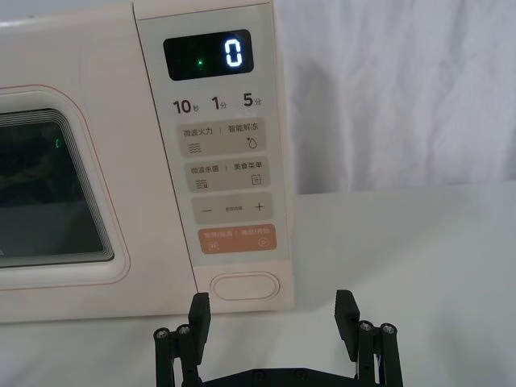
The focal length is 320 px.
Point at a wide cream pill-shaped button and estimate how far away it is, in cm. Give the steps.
Pixel: (246, 286)
Edge pixels: (210, 286), (279, 286)
Span in the image = 279 − 210 = 69 px
Physical span ≈ 5.7 cm
Distance from the camera = focal length × physical span ÷ span in the image = 320 × 5.7 ÷ 69 = 26.4 cm
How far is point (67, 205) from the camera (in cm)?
24.7
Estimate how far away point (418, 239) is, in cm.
37.4
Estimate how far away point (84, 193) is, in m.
0.240
